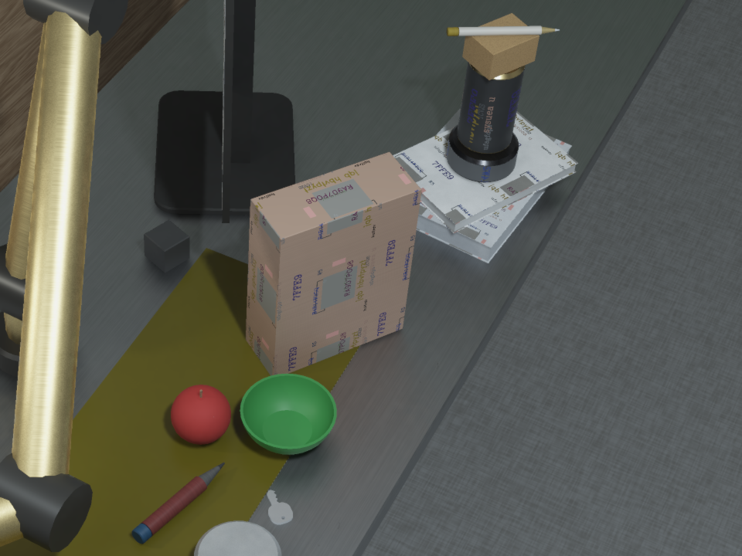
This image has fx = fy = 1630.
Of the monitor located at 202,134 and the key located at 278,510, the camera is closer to the key.
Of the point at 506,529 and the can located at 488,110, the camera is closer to the can located at 488,110.
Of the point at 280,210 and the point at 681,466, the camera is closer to the point at 280,210.
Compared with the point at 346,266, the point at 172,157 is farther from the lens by 0.3 meters.
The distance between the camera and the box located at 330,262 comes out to 1.7 meters.
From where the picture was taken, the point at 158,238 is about 1.9 meters away.
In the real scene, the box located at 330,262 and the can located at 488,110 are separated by 0.3 meters, point to point.
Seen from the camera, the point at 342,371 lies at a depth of 1.8 meters.
